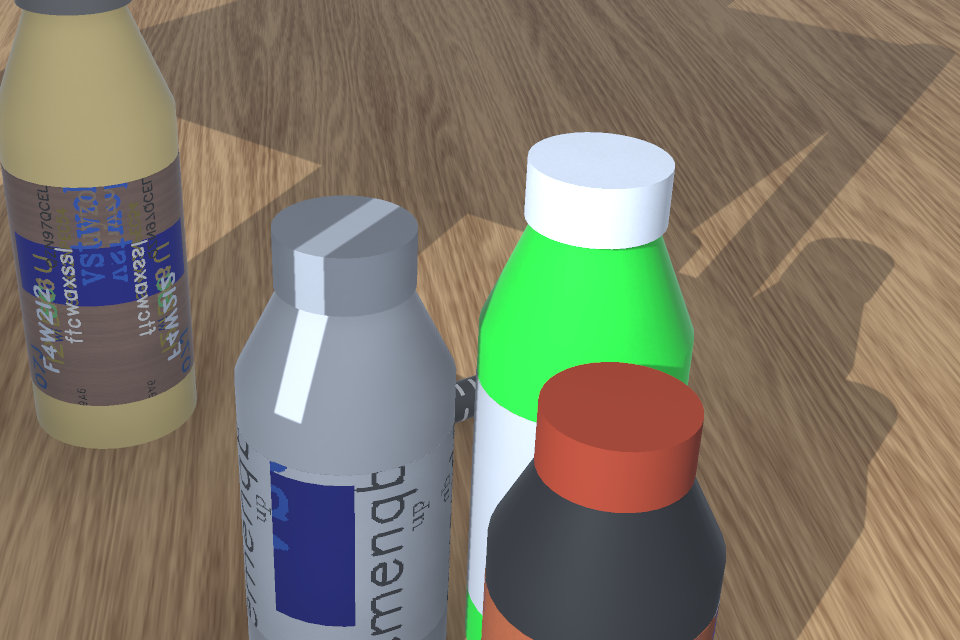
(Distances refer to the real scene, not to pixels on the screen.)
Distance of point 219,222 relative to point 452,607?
24.1 centimetres
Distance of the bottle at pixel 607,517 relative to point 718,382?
21.2 centimetres
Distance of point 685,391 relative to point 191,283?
27.9 centimetres
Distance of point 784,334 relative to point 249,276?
19.3 centimetres
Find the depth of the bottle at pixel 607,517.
23.9 centimetres
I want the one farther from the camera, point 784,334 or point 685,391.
point 784,334
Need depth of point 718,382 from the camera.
44.3 centimetres
